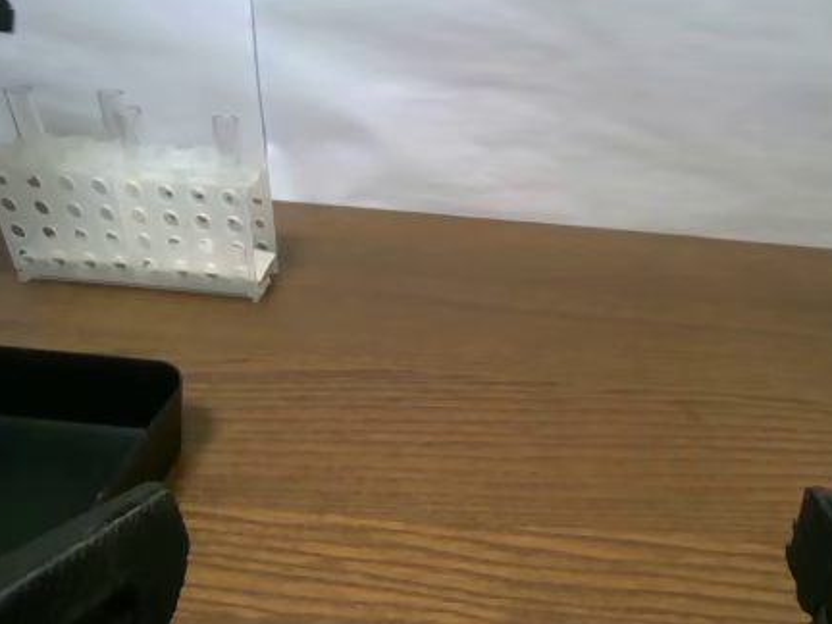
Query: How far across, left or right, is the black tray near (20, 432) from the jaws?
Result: 25.7 cm left
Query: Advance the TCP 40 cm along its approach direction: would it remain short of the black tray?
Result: No
